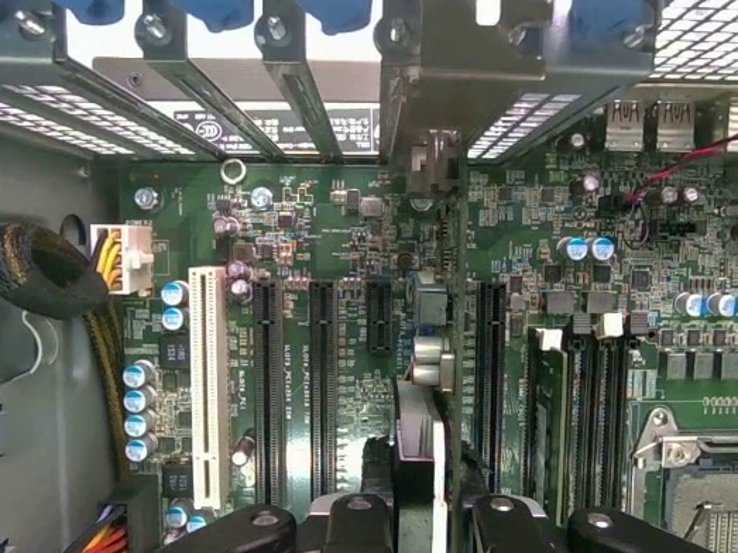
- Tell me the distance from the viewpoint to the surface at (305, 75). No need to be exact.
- 11 cm.
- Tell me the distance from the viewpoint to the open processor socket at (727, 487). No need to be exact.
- 21 cm.
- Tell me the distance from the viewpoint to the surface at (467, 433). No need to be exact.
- 21 cm.
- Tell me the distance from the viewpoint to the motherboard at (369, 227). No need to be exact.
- 21 cm.
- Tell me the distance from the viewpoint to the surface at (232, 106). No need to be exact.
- 13 cm.
